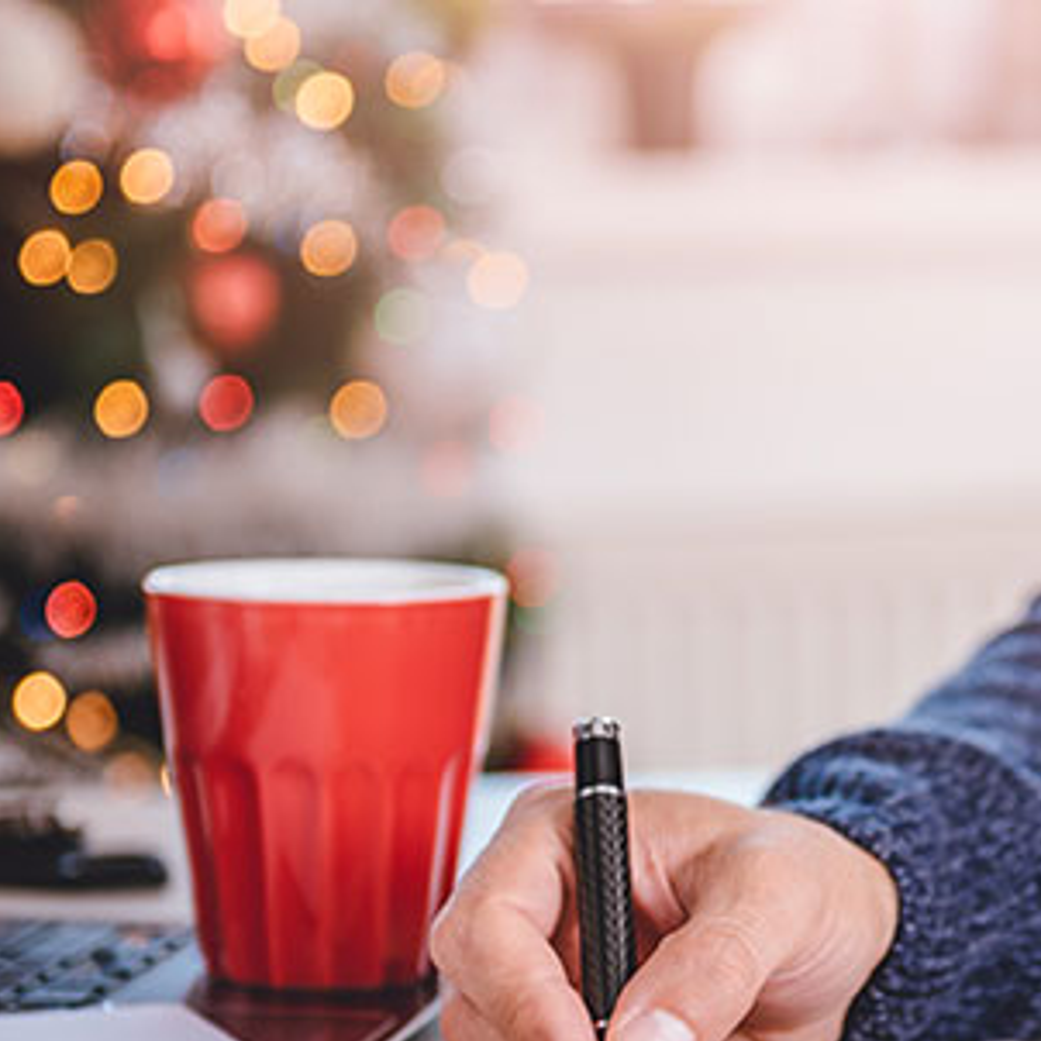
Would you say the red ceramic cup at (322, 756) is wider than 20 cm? No
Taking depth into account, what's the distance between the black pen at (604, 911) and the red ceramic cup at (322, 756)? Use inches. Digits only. 6.0
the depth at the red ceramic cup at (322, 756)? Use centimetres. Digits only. 105.9
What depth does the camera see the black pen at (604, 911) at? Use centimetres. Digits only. 93.7
